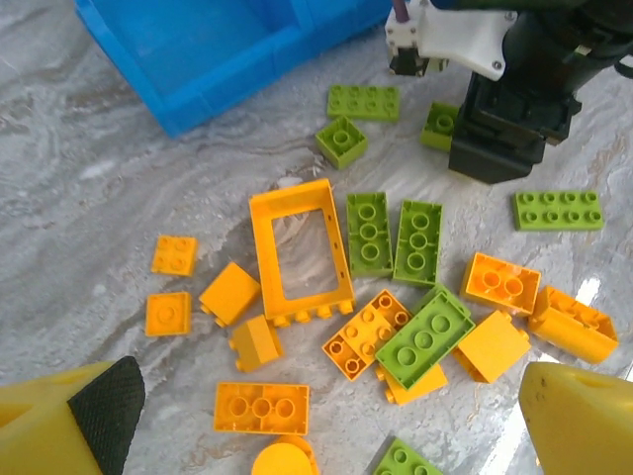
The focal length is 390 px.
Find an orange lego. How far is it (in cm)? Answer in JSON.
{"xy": [568, 324], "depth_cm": 25.5}
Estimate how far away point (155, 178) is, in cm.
34.9
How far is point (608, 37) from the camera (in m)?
0.191
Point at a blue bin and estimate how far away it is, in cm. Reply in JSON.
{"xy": [194, 56], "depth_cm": 38.7}
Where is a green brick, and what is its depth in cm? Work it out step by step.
Pixel: (539, 210)
Opposite edges: (514, 210), (600, 210)
Apparent size = 600 - 514 = 86 px
Actual size ~ 6.4 cm
Distance from the camera = focal length * actual size / apparent size = 390 * 6.4 / 86 = 29.0 cm
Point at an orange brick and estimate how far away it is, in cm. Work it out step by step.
Pixel: (168, 317)
Opposite edges: (146, 314), (190, 314)
Apparent size = 190 - 146 = 44 px
Actual size ~ 3.5 cm
Distance from the camera = focal length * actual size / apparent size = 390 * 3.5 / 44 = 31.0 cm
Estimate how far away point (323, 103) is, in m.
0.363
